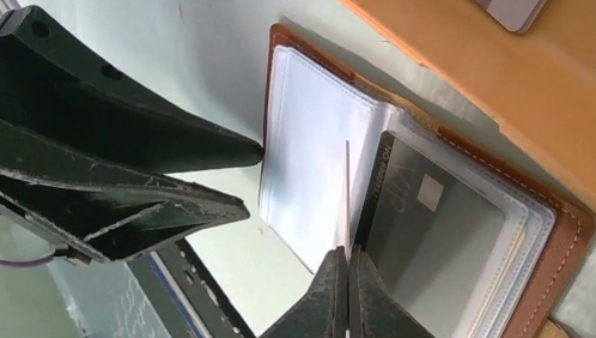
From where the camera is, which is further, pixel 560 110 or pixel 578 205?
pixel 578 205

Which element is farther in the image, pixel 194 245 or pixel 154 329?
pixel 154 329

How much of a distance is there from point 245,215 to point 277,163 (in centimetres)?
2.8

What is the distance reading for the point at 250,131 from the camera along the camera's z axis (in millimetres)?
278

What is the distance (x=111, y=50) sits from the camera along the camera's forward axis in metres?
0.427

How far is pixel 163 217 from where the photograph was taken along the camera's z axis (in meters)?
0.255

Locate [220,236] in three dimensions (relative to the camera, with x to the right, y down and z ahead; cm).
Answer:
(-5.0, 4.5, 34.8)

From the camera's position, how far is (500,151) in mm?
156

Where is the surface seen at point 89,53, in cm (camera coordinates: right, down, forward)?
(-9.4, -5.2, 24.9)

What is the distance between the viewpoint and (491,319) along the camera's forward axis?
0.162 m

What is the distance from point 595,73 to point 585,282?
0.060 m

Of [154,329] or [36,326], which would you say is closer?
[154,329]

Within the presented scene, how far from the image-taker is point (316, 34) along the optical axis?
8.49 inches

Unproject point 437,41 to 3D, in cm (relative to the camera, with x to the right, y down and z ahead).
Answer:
(3.4, -3.1, 12.5)

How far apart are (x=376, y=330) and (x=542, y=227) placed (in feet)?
0.262

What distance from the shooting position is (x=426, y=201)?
17.1 cm

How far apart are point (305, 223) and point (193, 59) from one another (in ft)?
0.429

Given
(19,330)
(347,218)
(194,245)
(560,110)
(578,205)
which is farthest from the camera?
(19,330)

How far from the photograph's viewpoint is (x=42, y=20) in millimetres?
241

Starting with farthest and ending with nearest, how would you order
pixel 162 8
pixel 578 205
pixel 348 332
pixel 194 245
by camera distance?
pixel 194 245, pixel 162 8, pixel 578 205, pixel 348 332

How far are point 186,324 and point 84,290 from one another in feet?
1.405

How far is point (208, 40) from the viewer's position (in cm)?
29.1
